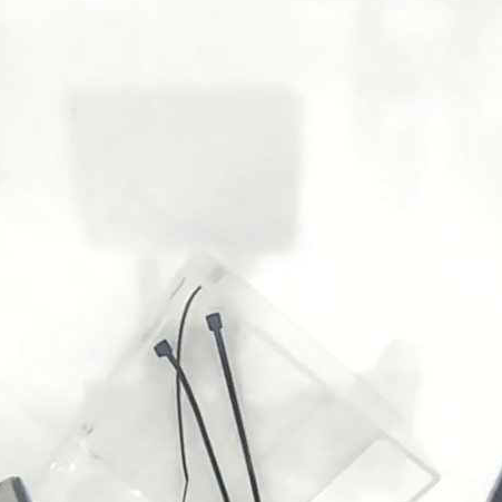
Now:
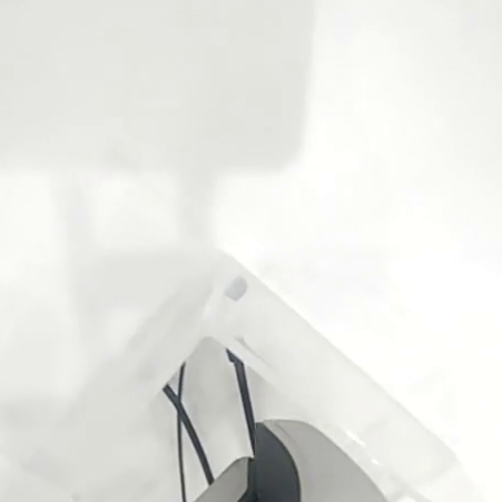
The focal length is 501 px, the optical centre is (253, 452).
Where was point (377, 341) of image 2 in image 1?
[327, 311]
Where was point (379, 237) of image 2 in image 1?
[317, 231]
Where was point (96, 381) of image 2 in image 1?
[115, 355]
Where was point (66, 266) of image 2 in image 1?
[94, 265]
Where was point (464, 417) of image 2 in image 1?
[405, 373]
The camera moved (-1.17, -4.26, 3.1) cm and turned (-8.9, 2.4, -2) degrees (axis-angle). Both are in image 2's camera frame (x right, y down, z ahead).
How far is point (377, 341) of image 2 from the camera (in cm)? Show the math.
Same point in image 1: (327, 311)
Lens distortion: small
With the camera's turn undone = (327, 311) rotated by (8.9, -2.4, 2) degrees = (316, 226)
Shift in y = 226 − 341 = -115 px
Pixels from centre = 226 − 452 = -226 px
Depth = (focal length × move down − pixels from centre × move ahead) / shift = (501 × (-4.26) − (-226) × 3.1) / (-115) = (-2134.26 − (-700.6)) / (-115) = -1433.66 / (-115) = 12.5 cm
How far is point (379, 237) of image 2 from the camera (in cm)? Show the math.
Same point in image 1: (317, 231)
Lens distortion: small
With the camera's turn undone = (317, 231) rotated by (8.9, -2.4, 2) degrees = (310, 134)
Shift in y = 134 − 237 = -103 px
Pixels from centre = 134 − 452 = -318 px
Depth = (focal length × move down − pixels from centre × move ahead) / shift = (501 × (-4.26) − (-318) × 3.1) / (-103) = (-2134.26 − (-985.8)) / (-103) = -1148.46 / (-103) = 11.2 cm
